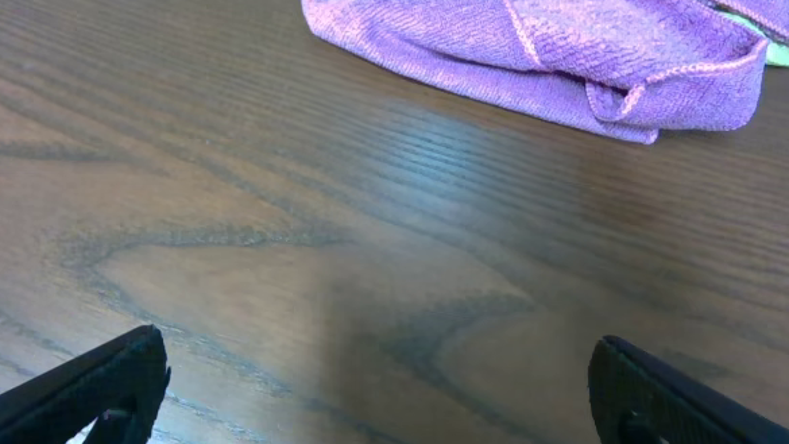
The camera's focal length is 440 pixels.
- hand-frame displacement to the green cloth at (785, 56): right by 22.4cm, up by 4.8cm, forward by 18.1cm
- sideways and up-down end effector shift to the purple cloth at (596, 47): right by 9.5cm, up by 5.6cm
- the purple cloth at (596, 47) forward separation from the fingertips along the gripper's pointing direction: 12.9cm
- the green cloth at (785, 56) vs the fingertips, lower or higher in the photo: higher
